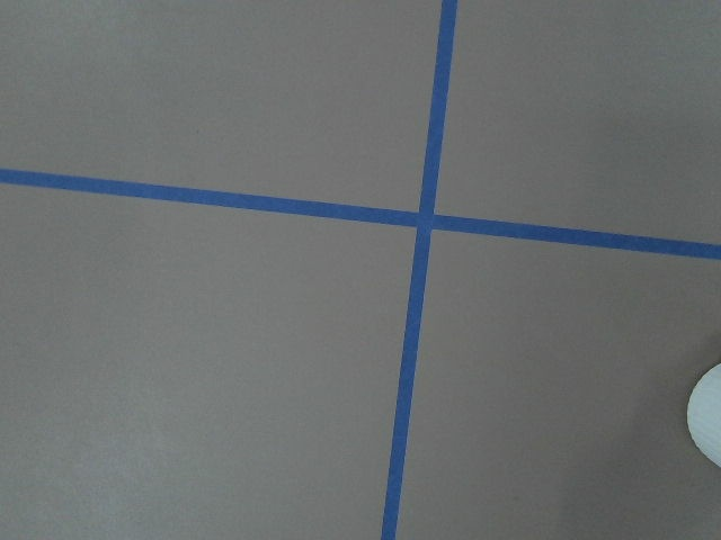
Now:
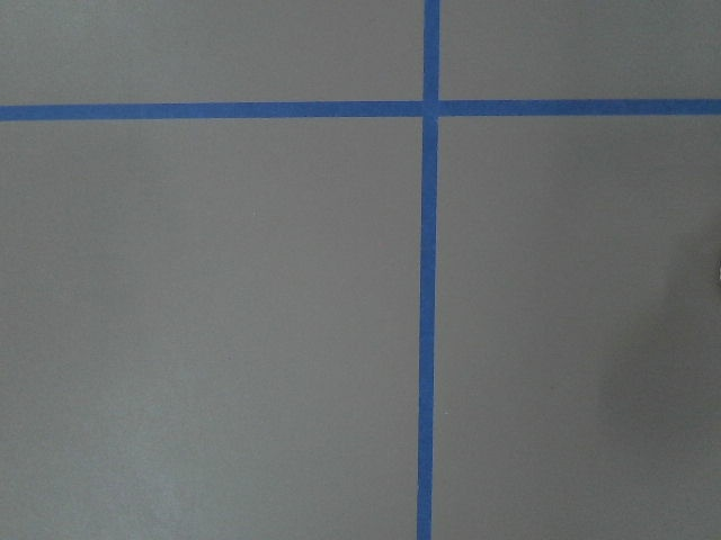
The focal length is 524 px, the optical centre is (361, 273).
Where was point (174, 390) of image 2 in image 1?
[149, 461]
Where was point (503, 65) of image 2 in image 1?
[499, 188]
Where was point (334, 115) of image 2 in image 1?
[332, 216]
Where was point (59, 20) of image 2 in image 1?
[75, 94]
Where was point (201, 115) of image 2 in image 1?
[204, 201]
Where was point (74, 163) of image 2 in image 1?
[76, 233]
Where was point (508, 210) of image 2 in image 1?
[490, 325]
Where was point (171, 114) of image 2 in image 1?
[175, 196]
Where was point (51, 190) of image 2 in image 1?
[50, 256]
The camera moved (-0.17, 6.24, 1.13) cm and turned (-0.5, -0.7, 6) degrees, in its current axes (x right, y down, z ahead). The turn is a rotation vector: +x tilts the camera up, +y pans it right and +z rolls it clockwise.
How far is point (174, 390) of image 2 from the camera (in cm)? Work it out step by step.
Match in image 1: (149, 461)
Lens distortion: small
With the camera's turn undone = (149, 461) rotated by (0.5, 0.7, -6) degrees = (177, 476)
Parallax in y = 476 − 390 = 86 px
Pixels from centre = 476 − 273 = 203 px
Depth = (focal length × move down − pixels from centre × move ahead) ÷ parallax = (524 × 6.24 − 203 × 1.13) ÷ 86 = (3269.76 − 229.39) ÷ 86 = 3040.37 ÷ 86 = 35.4 cm
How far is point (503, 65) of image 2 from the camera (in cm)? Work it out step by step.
Match in image 1: (499, 188)
Lens distortion: small
With the camera's turn undone = (499, 188) rotated by (0.5, 0.7, -6) degrees = (496, 169)
Parallax in y = 169 − 65 = 104 px
Pixels from centre = 169 − 273 = -104 px
Depth = (focal length × move down − pixels from centre × move ahead) ÷ parallax = (524 × 6.24 − (-104) × 1.13) ÷ 104 = (3269.76 − (-117.52)) ÷ 104 = 3387.28 ÷ 104 = 32.6 cm
